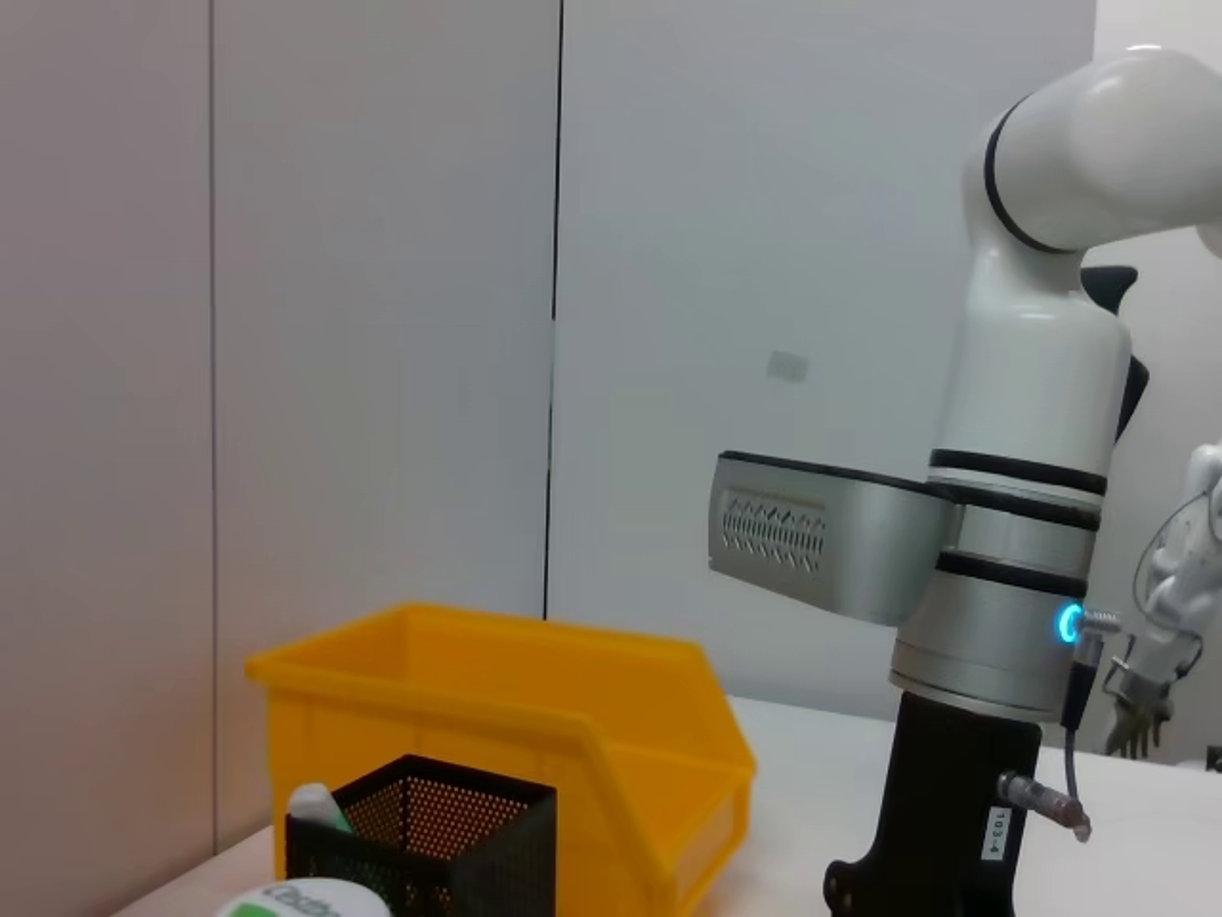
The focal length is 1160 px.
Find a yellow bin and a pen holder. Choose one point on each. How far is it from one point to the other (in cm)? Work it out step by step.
Yellow bin: at (472, 711), depth ≈ 49.2 cm
Pen holder: at (417, 803), depth ≈ 46.6 cm
Gap across the image ≈ 3.6 cm
Depth gap = 49.2 - 46.6 = 2.6 cm
Total distance = sqrt(gap across the image^2 + depth gap^2) = sqrt(3.6^2 + 2.6^2) = 4.4 cm
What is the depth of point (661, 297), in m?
0.920
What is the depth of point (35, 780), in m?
0.511
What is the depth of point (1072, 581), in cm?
40.2
